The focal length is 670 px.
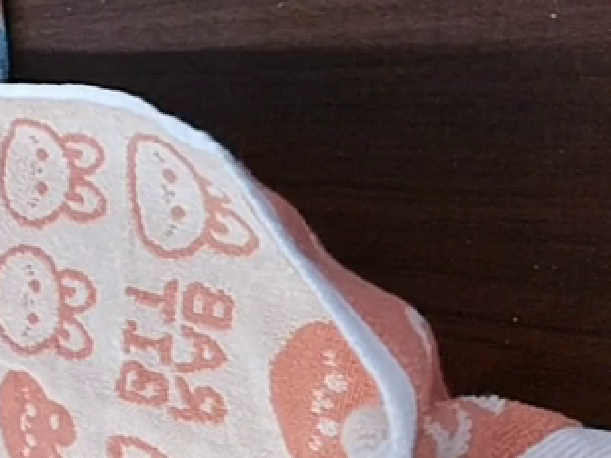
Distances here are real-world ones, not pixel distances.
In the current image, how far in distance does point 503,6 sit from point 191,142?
0.118 meters

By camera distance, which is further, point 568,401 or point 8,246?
point 8,246

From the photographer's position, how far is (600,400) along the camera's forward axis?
6.91 inches

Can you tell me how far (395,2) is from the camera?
0.212 metres

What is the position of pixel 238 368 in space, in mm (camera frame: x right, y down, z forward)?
(-23, 48, 228)

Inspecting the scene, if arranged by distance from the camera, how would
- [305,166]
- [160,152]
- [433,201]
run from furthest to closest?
[160,152] > [305,166] > [433,201]

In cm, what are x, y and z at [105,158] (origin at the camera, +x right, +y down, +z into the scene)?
(-8.1, -2.7, 26.1)

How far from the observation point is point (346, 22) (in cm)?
22.1

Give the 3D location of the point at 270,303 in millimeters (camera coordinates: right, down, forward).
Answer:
(-12, 25, 223)

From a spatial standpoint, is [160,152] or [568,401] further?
[160,152]

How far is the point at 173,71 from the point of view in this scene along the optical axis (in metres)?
0.255

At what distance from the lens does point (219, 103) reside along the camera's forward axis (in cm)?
24.4

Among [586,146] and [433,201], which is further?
[433,201]

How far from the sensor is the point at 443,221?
0.658ft

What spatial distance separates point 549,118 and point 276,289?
0.338ft

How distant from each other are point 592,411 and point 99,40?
9.55 inches

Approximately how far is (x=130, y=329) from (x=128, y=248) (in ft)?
0.102

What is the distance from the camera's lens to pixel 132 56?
267 mm

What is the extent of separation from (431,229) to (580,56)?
0.230ft

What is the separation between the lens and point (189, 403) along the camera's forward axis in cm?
23.7

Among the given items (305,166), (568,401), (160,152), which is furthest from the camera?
(160,152)

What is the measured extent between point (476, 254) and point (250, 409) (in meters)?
0.093

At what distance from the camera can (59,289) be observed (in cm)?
27.3
